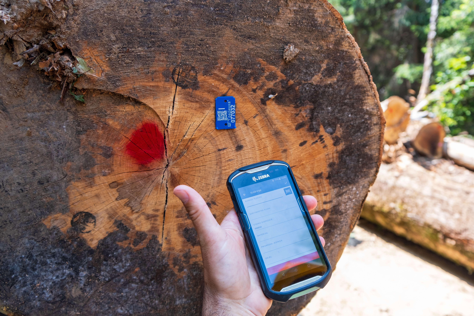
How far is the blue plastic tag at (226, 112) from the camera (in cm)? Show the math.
Edge pixels: (224, 96), (225, 129)
True span ≈ 3.8 cm
Span in the image = √((225 − 224)² + (129 − 96)²) = 33 px
Focal length ≈ 390 px
Distance = focal length × true span ÷ span in the image = 390 × 3.8 ÷ 33 = 44.9 cm
